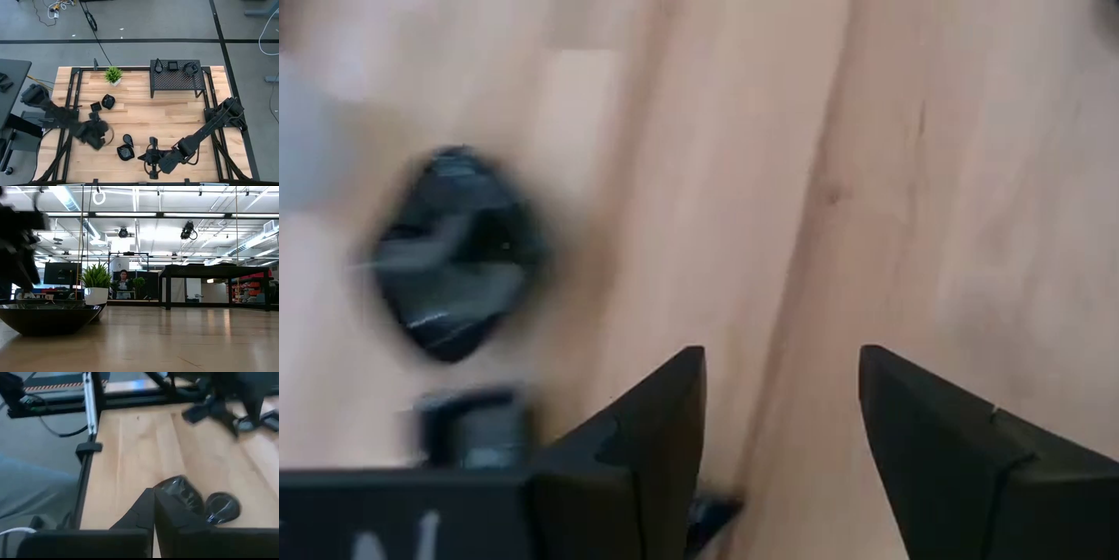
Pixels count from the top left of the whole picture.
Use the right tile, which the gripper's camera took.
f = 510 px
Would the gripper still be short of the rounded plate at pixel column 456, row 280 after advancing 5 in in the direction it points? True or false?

False.

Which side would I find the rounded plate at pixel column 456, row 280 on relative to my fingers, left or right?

left

